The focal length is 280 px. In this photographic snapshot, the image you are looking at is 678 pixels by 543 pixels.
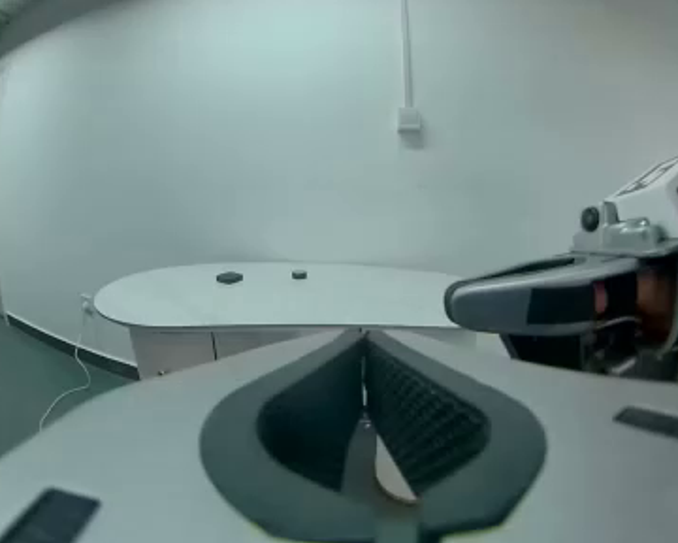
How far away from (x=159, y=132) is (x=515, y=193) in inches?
64.68

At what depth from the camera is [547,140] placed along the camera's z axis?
925 millimetres

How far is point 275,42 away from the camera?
0.946m

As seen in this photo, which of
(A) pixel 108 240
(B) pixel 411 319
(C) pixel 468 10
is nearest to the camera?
(B) pixel 411 319

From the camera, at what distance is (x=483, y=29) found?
81.7 cm

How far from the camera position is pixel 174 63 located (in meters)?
1.023

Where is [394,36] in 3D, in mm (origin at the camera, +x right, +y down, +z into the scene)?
(223, -948, 881)

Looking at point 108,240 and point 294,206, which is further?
point 108,240

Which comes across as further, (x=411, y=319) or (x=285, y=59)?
(x=285, y=59)

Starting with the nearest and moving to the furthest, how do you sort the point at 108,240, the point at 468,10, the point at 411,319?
1. the point at 411,319
2. the point at 468,10
3. the point at 108,240

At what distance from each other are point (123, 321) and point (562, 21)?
1.971 metres

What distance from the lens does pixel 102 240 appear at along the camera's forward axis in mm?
1336

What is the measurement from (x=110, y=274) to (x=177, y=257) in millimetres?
516

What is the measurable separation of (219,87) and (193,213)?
0.586m

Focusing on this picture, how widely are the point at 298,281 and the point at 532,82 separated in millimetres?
1253

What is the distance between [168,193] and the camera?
120.1 centimetres

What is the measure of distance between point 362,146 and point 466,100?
47.4 cm

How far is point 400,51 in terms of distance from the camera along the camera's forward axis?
0.899m

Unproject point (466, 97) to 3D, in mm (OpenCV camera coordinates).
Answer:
(519, -680, 922)

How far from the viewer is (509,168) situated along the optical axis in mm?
984

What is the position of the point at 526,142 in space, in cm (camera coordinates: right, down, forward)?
(78.3, -49.5, 94.2)

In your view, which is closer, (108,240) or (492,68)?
(492,68)

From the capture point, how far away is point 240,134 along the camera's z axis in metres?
1.082
